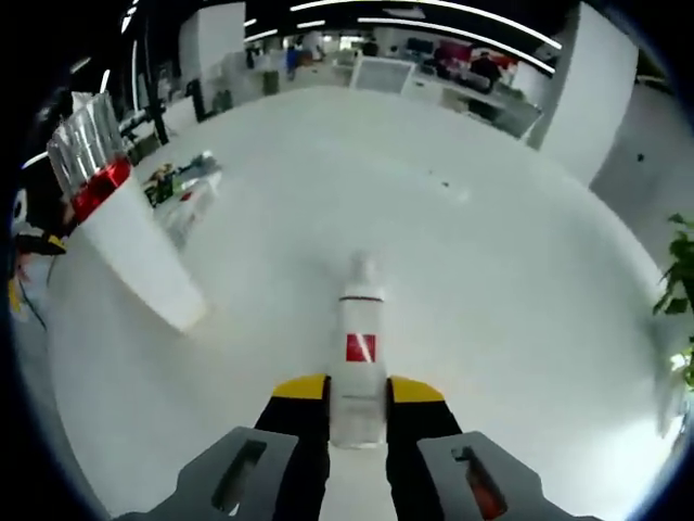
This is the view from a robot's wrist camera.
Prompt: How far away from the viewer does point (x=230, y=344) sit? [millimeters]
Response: 135 millimeters

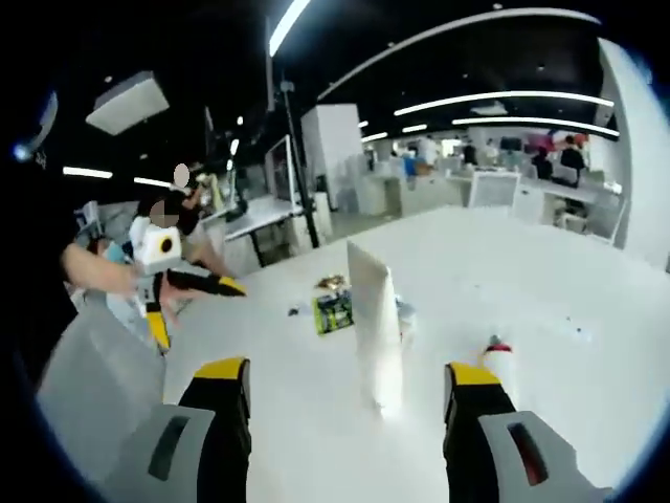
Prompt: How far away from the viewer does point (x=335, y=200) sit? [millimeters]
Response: 4584 millimeters

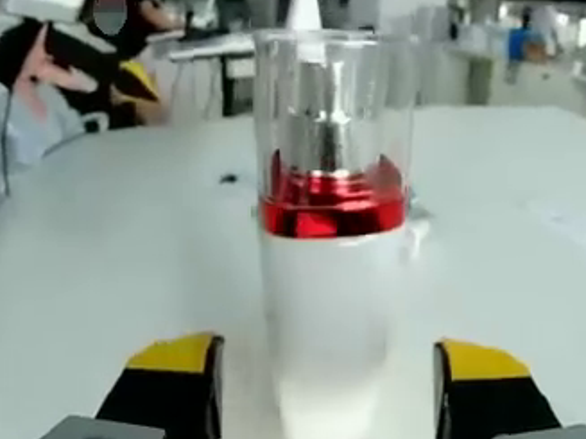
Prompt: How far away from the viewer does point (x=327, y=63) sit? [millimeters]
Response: 76 millimeters

